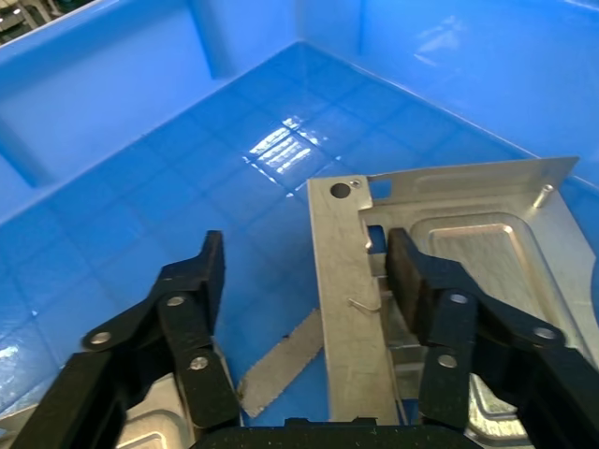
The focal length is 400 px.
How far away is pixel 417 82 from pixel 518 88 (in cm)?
6.9

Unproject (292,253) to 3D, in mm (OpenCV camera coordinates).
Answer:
(-5, 17, 239)

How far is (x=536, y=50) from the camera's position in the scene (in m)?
0.23

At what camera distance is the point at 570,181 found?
0.827 feet

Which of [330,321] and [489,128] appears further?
[489,128]

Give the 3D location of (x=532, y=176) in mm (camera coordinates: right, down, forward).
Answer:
(123, -26, 226)

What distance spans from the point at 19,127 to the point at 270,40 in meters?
0.20

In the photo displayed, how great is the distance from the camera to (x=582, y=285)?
0.21 meters

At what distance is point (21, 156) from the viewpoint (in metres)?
0.25

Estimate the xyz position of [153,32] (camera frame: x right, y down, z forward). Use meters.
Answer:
(-0.097, -0.126, 0.258)

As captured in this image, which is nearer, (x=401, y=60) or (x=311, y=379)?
(x=311, y=379)

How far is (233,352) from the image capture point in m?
0.21

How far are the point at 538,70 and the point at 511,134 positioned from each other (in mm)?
45

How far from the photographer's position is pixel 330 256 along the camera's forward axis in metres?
0.17

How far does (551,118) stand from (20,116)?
0.31 metres

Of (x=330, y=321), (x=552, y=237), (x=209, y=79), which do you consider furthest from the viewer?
(x=209, y=79)

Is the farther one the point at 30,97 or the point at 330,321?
the point at 30,97

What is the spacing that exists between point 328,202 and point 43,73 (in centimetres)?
18.6

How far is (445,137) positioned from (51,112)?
10.16 inches

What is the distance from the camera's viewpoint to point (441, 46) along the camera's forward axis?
0.868 ft

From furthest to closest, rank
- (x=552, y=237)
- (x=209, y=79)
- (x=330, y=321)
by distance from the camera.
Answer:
(x=209, y=79), (x=552, y=237), (x=330, y=321)

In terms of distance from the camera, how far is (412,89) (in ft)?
0.99

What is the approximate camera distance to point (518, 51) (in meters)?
0.23
